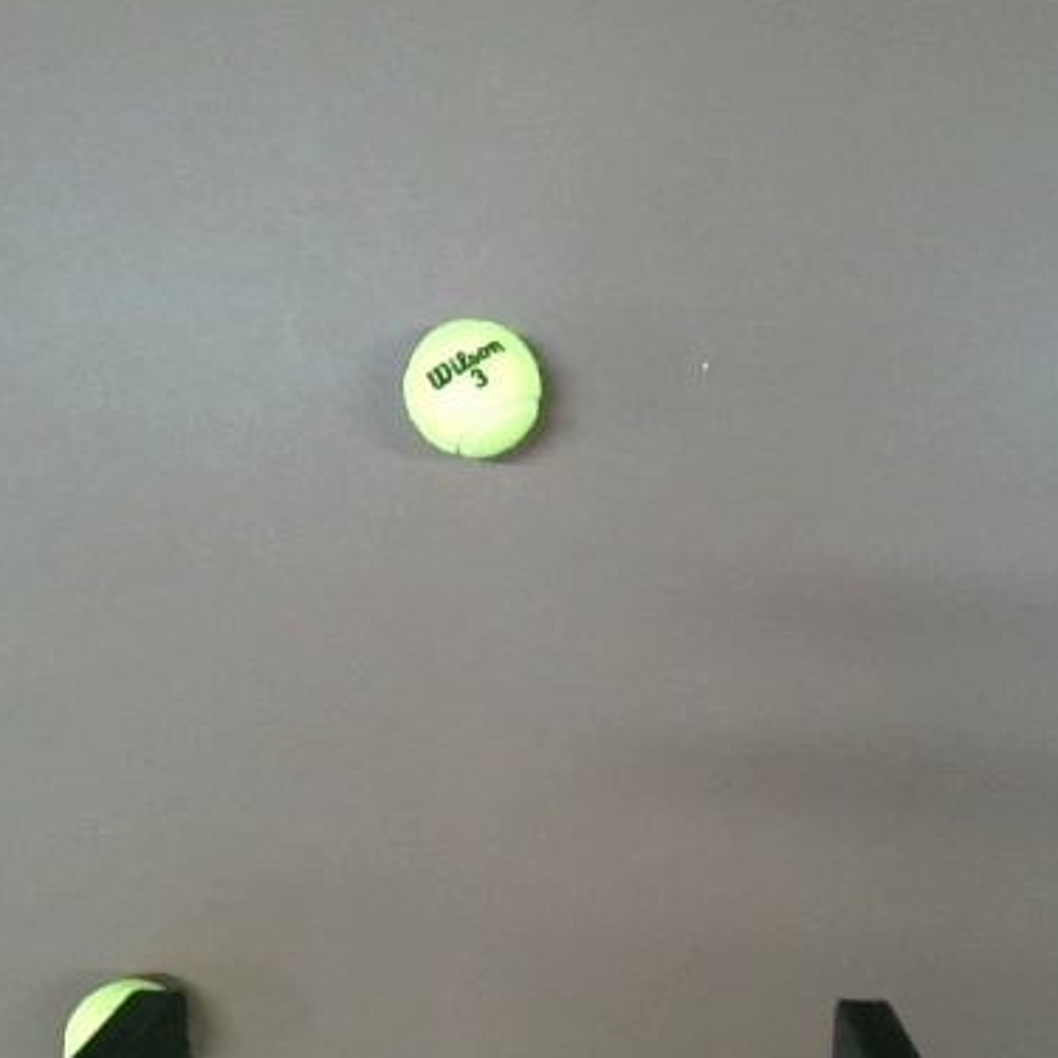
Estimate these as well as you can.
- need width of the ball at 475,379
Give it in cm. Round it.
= 7
